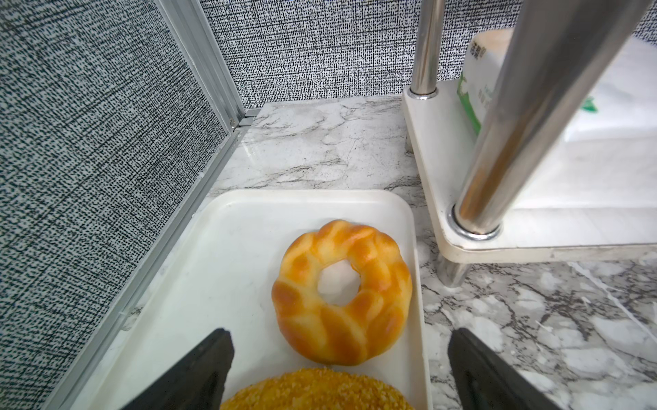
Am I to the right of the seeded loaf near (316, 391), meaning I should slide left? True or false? True.
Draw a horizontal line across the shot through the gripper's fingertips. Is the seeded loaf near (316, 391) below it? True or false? True.
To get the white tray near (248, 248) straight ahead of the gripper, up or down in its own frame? Down.
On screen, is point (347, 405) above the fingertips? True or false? False.
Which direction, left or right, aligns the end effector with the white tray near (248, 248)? Left.
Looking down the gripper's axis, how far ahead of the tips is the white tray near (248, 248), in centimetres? 12.1 centimetres.
